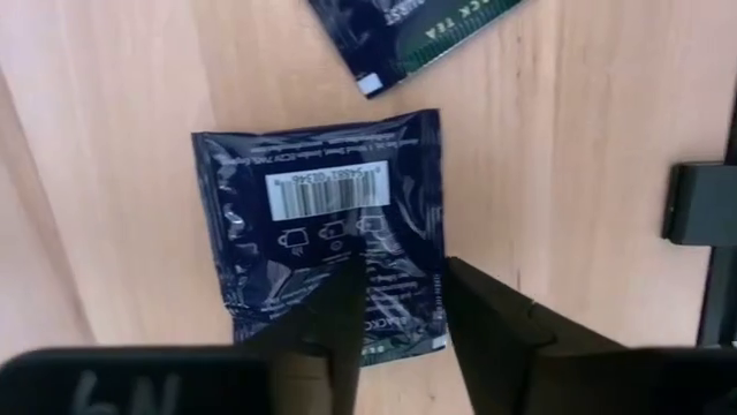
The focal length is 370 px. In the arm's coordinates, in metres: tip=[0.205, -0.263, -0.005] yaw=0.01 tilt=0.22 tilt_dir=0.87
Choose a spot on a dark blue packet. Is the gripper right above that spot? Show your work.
Dark blue packet: at (328, 235)
Going straight down, the gripper lands at: (405, 275)
Gap right in the image ≈ -0.023 m
Gap up in the image ≈ 0.015 m
Image right, in the arm's axes = (cos(yaw), sin(yaw)) = (cos(0.01), sin(0.01)) = (1.000, 0.010)
Image up, in the arm's axes = (-sin(yaw), cos(yaw)) = (-0.010, 1.000)
Move = gap right × image right + gap up × image up = -0.023 × (1.000, 0.010) + 0.015 × (-0.010, 1.000) = (-0.023, 0.015) m
Target = tip + move = (0.205, -0.263) + (-0.023, 0.015) = (0.182, -0.248) m
Length of the move = √((-0.023)² + 0.015²) = 0.027 m
Lined up (within 0.02 m)? 0.027 ≥ 0.02, so no
